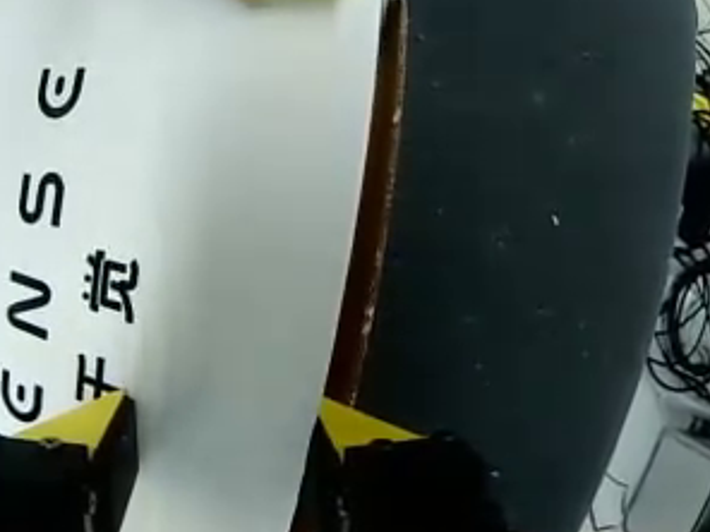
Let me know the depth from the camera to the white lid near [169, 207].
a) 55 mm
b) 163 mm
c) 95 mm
c)
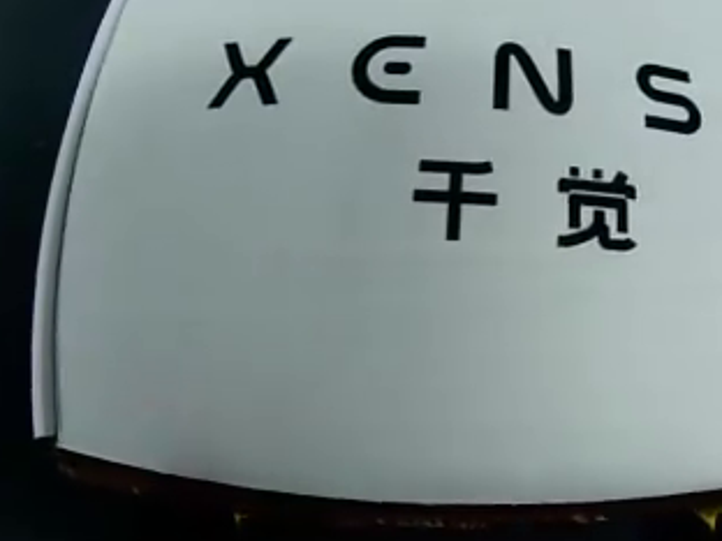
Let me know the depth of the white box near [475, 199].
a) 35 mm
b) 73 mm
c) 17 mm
b)
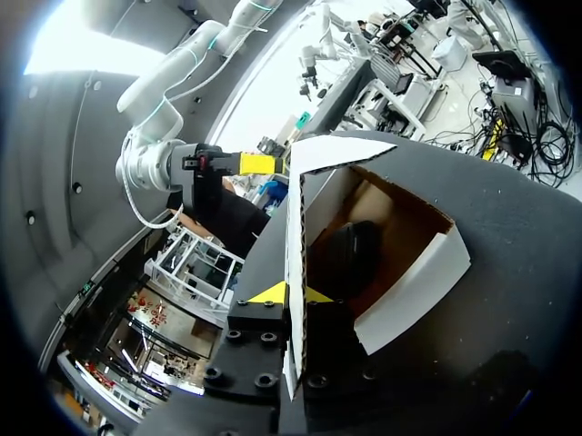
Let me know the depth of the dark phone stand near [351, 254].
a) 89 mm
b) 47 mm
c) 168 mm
c)
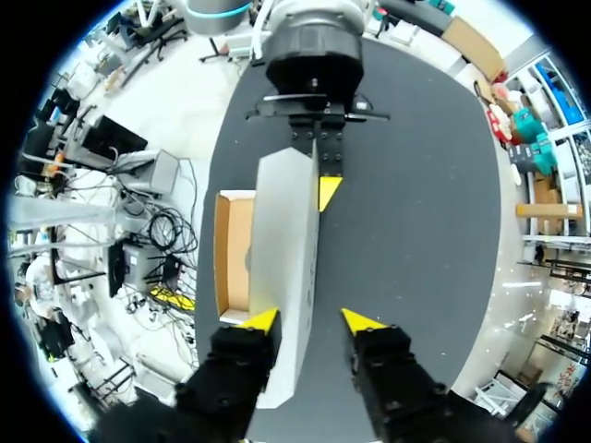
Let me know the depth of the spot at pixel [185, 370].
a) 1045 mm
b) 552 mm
a)
